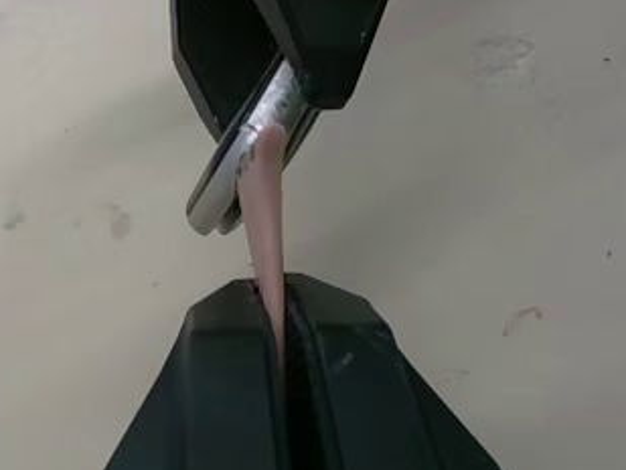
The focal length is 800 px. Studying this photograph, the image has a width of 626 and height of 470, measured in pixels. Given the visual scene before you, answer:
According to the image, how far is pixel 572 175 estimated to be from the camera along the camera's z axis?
22.9 centimetres

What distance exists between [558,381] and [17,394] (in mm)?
162

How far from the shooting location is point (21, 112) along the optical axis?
14.39 inches

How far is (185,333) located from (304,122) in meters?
0.052

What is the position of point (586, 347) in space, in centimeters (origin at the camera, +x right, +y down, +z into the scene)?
(6.2, 2.6, 19.4)

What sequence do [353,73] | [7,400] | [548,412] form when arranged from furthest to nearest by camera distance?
[7,400] > [548,412] > [353,73]

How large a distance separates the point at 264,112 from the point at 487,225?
0.404ft

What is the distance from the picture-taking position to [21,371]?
253 millimetres

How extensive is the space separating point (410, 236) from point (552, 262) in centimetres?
4.1

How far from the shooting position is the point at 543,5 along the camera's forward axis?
282 millimetres

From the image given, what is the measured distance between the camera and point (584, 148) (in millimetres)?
233

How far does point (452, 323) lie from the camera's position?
0.211 m

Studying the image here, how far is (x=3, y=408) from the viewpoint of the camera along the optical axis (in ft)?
0.807

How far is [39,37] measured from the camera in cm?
41.0

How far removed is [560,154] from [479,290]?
0.050 meters

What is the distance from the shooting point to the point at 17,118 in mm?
365

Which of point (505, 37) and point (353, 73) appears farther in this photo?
point (505, 37)

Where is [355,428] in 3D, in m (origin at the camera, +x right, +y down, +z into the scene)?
(0.003, 0.016, 0.069)

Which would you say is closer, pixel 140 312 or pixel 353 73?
pixel 353 73

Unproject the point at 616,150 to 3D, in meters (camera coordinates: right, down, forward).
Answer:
(0.082, -0.023, 0.229)

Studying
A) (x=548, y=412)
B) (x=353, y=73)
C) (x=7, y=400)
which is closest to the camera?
(x=353, y=73)

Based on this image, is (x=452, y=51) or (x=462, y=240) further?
(x=452, y=51)

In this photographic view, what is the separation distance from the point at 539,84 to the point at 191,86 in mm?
136
